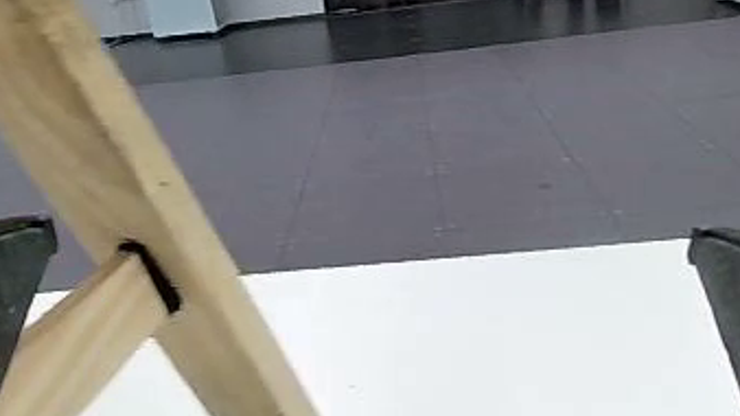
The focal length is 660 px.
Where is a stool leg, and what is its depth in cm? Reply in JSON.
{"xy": [97, 224], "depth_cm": 20.8}
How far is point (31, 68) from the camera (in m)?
0.180
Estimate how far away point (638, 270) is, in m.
0.363
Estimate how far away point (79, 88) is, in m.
0.182
